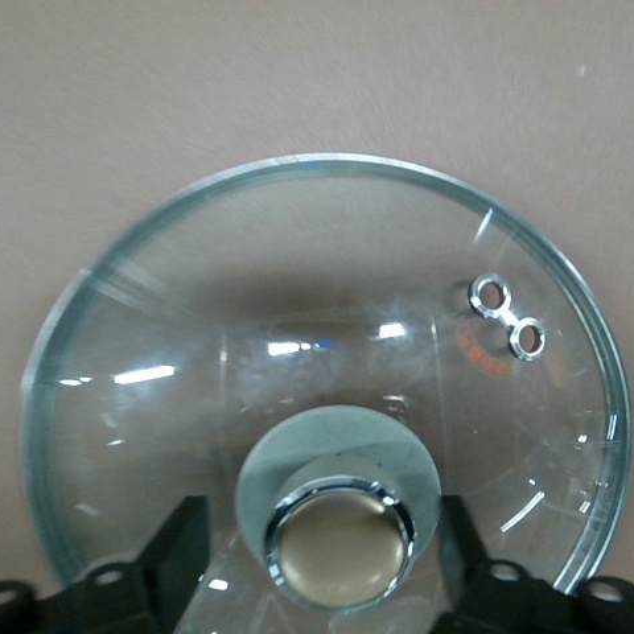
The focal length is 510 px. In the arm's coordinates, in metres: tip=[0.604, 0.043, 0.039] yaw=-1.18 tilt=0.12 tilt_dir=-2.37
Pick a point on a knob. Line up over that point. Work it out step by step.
Knob: pixel (338, 539)
Where the gripper would land: (323, 516)
Error right in the picture: about 0.005 m
Error up in the picture: about 0.002 m
Picture right, in the arm's axes = (cos(yaw), sin(yaw)) = (cos(-1.18), sin(-1.18)) = (0.381, -0.925)
Picture up, in the arm's axes = (-sin(yaw), cos(yaw)) = (0.925, 0.381)
Move = error right * picture right + error up * picture up = 0.005 * (0.381, -0.925) + 0.002 * (0.925, 0.381) = (0.004, -0.004) m
Target = tip + move = (0.604, 0.043) + (0.004, -0.004) = (0.608, 0.039) m
Length of the move = sqrt(0.004^2 + (-0.004)^2) = 0.006 m
Lined up to begin with (within 0.02 m)? 0.006 < 0.02, so yes
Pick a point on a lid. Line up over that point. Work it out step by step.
Lid: pixel (325, 278)
Where the gripper would land: (323, 516)
Error right in the picture: about 0.002 m
Error up in the picture: about 0.071 m
Picture right, in the arm's axes = (cos(yaw), sin(yaw)) = (cos(-1.18), sin(-1.18)) = (0.381, -0.925)
Picture up, in the arm's axes = (-sin(yaw), cos(yaw)) = (0.925, 0.381)
Move = error right * picture right + error up * picture up = 0.002 * (0.381, -0.925) + 0.071 * (0.925, 0.381) = (0.066, 0.025) m
Target = tip + move = (0.604, 0.043) + (0.066, 0.025) = (0.670, 0.068) m
Length of the move = sqrt(0.066^2 + 0.025^2) = 0.071 m
Lined up to begin with (within 0.02 m)? 0.071 >= 0.02, so no
